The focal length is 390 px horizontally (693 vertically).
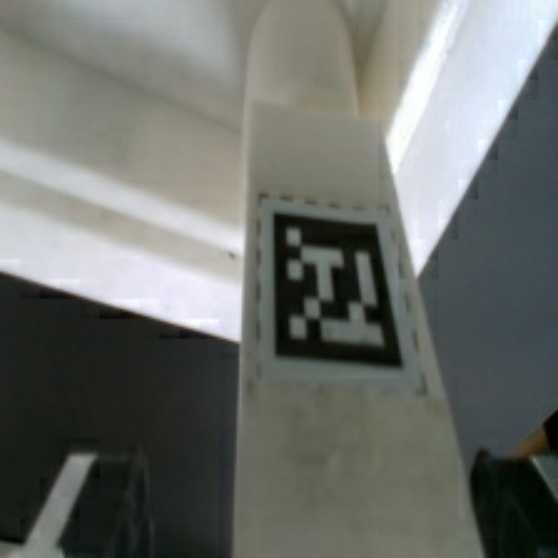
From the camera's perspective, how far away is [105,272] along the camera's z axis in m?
0.126

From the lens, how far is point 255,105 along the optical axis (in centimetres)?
9.2

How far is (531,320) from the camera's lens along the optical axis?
0.632 ft

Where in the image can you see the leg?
[330,374]

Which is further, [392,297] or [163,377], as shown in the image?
[163,377]

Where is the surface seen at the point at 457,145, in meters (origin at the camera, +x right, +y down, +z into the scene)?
(0.046, -0.019, 0.105)

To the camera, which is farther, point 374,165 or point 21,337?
point 21,337

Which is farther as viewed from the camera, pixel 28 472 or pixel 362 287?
pixel 28 472

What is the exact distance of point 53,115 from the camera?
0.374 feet

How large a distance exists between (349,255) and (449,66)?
0.043 meters

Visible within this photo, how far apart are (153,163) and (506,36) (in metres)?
0.096

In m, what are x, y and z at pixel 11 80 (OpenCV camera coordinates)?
(-0.078, -0.031, 0.113)

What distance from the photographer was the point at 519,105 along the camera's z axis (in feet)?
0.444

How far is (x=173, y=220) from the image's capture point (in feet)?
0.393

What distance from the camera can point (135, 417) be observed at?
0.233 metres

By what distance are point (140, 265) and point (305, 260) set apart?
0.072m

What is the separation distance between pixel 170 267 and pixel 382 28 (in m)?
0.077

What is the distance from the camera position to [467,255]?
170 millimetres
